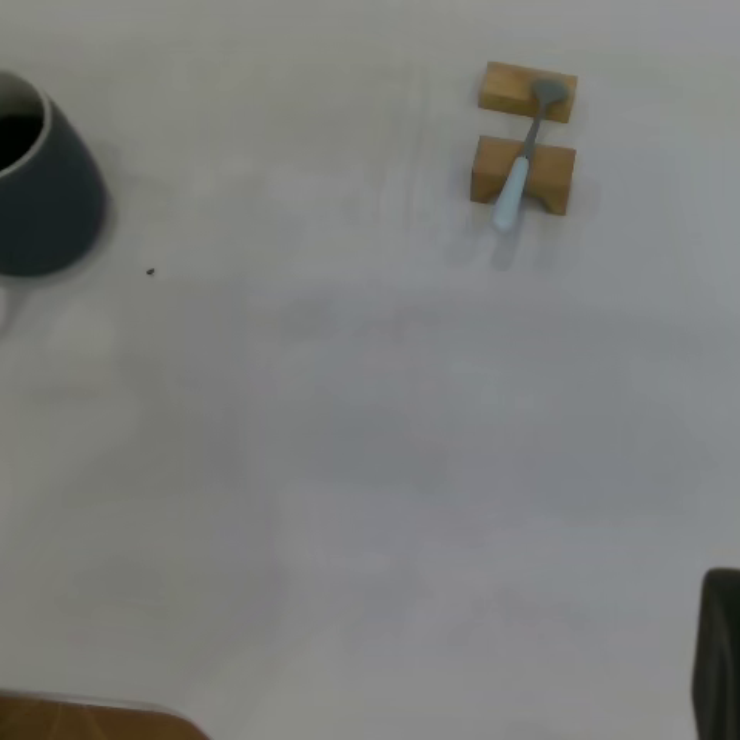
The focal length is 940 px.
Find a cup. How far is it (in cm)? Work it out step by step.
Position in the image: (31, 202)
Opposite edges: (39, 90), (39, 276)
Apparent size = 276 - 90 = 186 px
Actual size: about 10.7 cm
Distance from the camera = focal length * actual size / apparent size = 940 * 10.7 / 186 = 54.1 cm
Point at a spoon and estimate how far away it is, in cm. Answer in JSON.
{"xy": [512, 191], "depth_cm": 57.1}
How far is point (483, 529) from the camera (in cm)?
49.8
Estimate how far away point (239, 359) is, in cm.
54.4
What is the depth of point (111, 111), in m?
0.632
